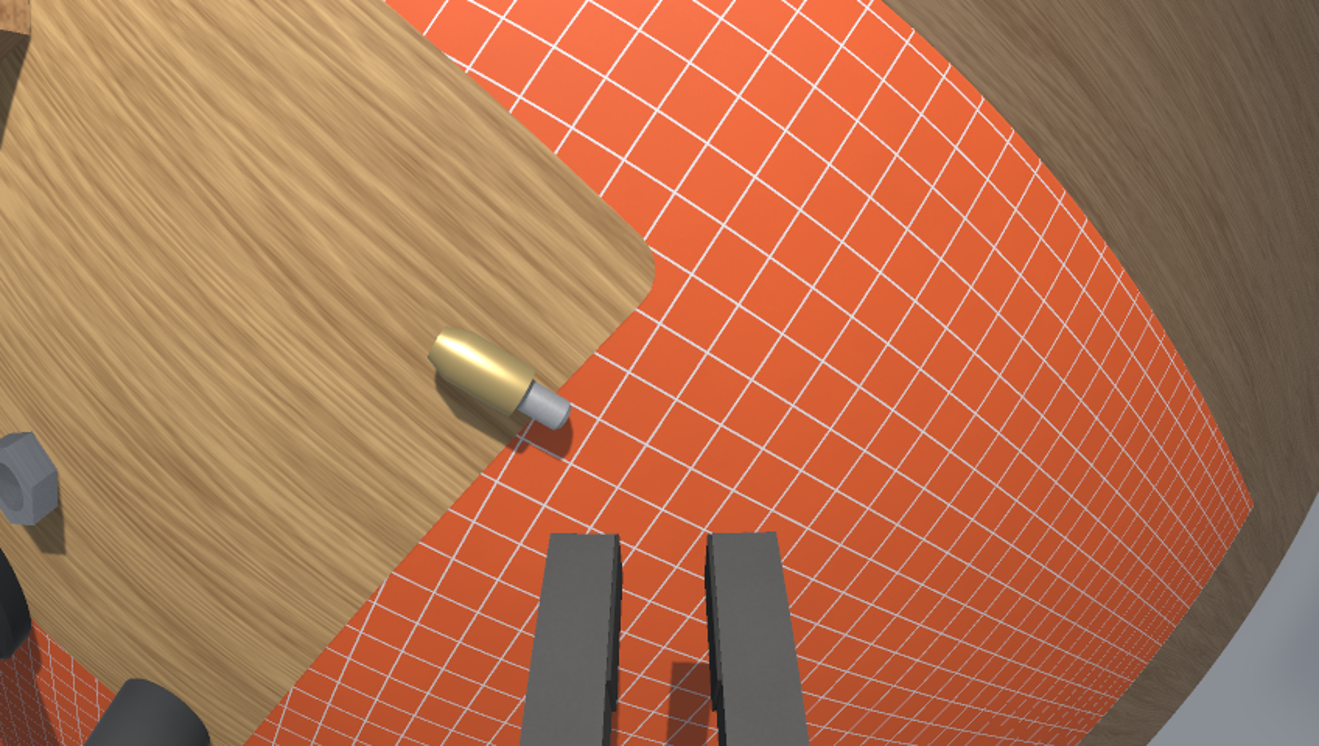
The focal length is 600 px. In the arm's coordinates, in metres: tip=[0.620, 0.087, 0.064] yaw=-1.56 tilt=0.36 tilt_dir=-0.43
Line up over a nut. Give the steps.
Nut: pixel (30, 476)
Going straight down, the gripper lands at: (630, 438)
Error right in the image ~ -0.228 m
Error up in the image ~ -0.003 m
Image right, in the arm's axes = (cos(yaw), sin(yaw)) = (cos(-1.56), sin(-1.56)) = (0.011, -1.000)
Image up, in the arm's axes = (-sin(yaw), cos(yaw)) = (1.000, 0.011)
Move = error right * image right + error up * image up = -0.228 * (0.011, -1.000) + (-0.003) * (1.000, 0.011) = (-0.006, 0.228) m
Target = tip + move = (0.620, 0.087) + (-0.006, 0.228) = (0.614, 0.315) m
Distance to move = sqrt((-0.006)**2 + 0.228**2) = 0.228 m
Lined up before the move (within 0.02 m)? 0.228 >= 0.02, so no
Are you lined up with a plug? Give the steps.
Plug: pixel (495, 376)
Going straight down, the gripper lands at: (630, 438)
Error right in the image ~ -0.036 m
Error up in the image ~ 0.026 m
Image right, in the arm's axes = (cos(yaw), sin(yaw)) = (cos(-1.56), sin(-1.56)) = (0.011, -1.000)
Image up, in the arm's axes = (-sin(yaw), cos(yaw)) = (1.000, 0.011)
Move = error right * image right + error up * image up = -0.036 * (0.011, -1.000) + 0.026 * (1.000, 0.011) = (0.026, 0.036) m
Target = tip + move = (0.620, 0.087) + (0.026, 0.036) = (0.646, 0.123) m
Distance to move = sqrt(0.026**2 + 0.036**2) = 0.044 m
Lined up (within 0.02 m)? 0.044 >= 0.02, so no
